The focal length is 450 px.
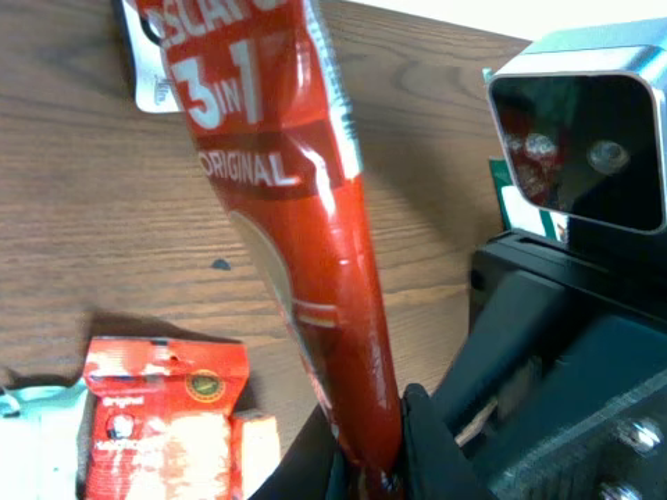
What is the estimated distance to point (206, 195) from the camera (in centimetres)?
39.5

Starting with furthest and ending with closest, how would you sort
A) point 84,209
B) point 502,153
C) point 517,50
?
point 517,50, point 502,153, point 84,209

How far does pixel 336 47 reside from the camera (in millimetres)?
489

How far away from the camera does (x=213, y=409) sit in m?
0.334

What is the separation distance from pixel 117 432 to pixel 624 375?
1.013 feet

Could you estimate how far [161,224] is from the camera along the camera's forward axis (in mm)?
374

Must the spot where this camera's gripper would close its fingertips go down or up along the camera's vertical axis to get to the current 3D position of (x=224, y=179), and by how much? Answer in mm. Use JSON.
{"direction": "up", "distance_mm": 43}

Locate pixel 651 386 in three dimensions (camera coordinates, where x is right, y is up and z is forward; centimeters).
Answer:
(6.8, -2.9, 9.1)

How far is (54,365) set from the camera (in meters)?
0.325

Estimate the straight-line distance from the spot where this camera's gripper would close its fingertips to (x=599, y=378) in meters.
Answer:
0.053

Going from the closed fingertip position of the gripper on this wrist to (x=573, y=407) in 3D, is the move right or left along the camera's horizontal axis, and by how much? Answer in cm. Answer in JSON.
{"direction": "right", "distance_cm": 4.5}

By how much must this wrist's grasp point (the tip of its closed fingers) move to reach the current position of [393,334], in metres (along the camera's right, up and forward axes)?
(0.057, -0.053, 0.368)

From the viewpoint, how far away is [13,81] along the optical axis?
344 millimetres

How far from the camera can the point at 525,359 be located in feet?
0.393

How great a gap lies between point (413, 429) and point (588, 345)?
0.058 meters

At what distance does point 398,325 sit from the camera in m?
0.466

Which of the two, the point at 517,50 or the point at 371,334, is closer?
the point at 371,334

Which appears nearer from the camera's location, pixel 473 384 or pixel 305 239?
pixel 305 239

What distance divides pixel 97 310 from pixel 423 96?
0.413 metres

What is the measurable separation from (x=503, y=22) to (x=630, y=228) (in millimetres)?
618

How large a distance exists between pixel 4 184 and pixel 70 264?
0.227 feet

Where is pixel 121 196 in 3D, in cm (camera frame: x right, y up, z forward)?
(-16.4, 4.2, 36.4)

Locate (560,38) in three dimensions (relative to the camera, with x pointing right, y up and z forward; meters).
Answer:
(0.057, 0.053, 0.108)

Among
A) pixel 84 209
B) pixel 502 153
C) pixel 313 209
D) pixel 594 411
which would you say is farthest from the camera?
pixel 502 153

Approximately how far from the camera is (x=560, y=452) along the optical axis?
0.090 m

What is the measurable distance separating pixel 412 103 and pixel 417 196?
11.5cm

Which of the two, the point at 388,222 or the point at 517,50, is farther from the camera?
the point at 517,50
